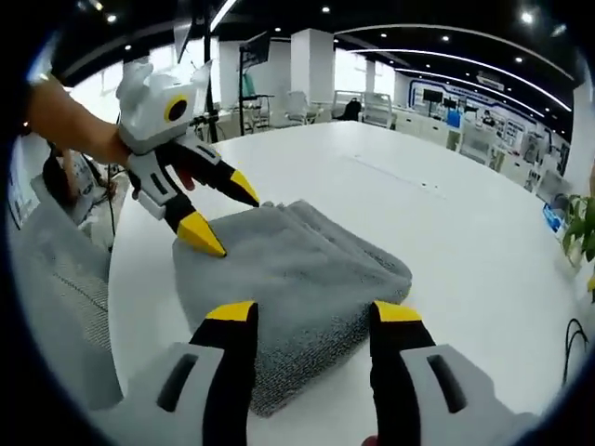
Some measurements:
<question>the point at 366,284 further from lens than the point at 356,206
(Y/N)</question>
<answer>N</answer>
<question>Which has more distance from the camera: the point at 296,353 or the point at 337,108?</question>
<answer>the point at 337,108</answer>
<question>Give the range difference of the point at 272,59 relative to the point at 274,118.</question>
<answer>0.58 m</answer>
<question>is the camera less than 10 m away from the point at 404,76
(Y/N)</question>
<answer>Y</answer>
